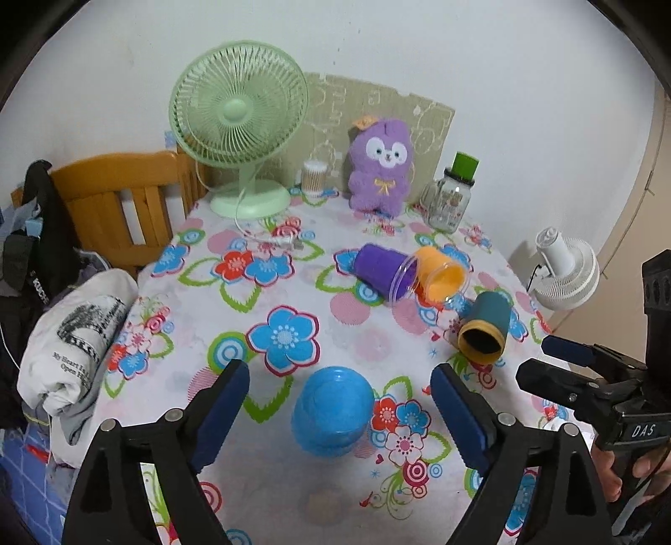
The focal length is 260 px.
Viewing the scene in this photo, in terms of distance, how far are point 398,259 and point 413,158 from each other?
391 mm

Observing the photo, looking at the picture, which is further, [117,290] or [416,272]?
[117,290]

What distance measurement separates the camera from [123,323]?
16.09 inches

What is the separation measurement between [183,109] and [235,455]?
0.45m

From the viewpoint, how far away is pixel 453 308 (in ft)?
1.23

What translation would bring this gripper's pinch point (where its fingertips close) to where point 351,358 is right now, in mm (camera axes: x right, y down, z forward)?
(16, 40, 156)

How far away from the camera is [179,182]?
495 mm

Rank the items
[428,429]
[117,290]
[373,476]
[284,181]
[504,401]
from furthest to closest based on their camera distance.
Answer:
[284,181] → [117,290] → [504,401] → [428,429] → [373,476]

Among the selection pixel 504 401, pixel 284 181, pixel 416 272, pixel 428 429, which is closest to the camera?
pixel 428 429

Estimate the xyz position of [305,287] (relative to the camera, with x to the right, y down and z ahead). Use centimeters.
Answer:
(-4.4, -0.7, 35.4)

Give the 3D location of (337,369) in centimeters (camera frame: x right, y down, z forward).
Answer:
(0.0, 5.6, 18.2)

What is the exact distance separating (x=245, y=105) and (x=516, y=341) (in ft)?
1.80

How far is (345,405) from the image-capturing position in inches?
6.52

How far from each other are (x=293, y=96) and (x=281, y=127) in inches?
2.17

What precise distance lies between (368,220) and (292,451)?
0.45 metres

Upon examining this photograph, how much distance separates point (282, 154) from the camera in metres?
0.53

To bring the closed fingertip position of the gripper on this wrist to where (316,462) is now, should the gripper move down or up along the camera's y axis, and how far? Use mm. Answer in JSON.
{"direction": "down", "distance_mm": 121}

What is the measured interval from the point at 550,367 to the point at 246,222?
0.48m

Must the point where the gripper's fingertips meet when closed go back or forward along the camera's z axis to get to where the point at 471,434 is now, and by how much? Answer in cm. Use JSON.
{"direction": "back", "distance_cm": 6.0}

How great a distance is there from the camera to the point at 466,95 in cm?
42.8

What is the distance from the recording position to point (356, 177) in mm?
510

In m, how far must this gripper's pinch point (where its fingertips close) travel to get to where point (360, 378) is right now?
0.06

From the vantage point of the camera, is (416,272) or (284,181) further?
(284,181)

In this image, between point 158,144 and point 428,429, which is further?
point 158,144

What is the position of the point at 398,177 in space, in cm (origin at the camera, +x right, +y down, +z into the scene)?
(12.8, -24.6, 50.0)

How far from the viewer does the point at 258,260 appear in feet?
1.24

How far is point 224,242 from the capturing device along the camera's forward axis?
0.40m
